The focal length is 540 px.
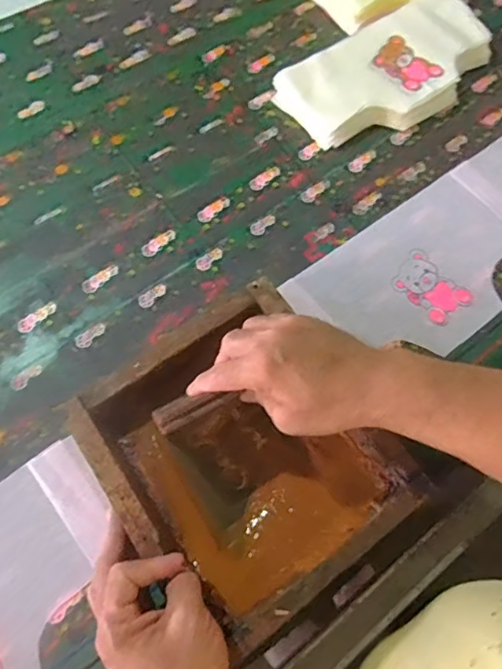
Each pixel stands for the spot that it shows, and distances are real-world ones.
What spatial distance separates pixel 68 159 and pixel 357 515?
525 millimetres

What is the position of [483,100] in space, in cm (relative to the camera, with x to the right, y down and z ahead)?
(31.2, -31.4, 71.4)

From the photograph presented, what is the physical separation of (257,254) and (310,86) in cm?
23.4

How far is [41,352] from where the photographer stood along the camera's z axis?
22.18 inches

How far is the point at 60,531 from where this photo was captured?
19.50 inches

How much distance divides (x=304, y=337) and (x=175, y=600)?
22.0 centimetres

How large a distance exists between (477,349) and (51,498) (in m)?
0.457

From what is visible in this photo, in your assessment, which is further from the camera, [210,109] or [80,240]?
[210,109]

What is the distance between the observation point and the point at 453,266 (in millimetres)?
613

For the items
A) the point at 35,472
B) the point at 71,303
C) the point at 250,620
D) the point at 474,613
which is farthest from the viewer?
the point at 71,303

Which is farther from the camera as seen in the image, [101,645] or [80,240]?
[80,240]

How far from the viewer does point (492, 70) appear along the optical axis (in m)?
0.736

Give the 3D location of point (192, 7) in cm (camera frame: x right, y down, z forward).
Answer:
(-8.3, -46.9, 77.7)

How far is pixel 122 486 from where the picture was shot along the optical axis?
0.470m

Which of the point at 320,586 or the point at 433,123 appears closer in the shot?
the point at 320,586

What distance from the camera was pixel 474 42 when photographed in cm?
72.1

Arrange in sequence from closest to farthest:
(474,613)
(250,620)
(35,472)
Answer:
(474,613) < (250,620) < (35,472)

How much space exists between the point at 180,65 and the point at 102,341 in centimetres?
40.9

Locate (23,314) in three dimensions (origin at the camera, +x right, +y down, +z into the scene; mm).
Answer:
(-240, -21, 579)

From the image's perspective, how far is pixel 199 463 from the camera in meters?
0.524

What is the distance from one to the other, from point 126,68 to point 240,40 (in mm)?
161

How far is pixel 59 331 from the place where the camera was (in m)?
0.573

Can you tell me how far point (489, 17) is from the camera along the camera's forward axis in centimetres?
80.0
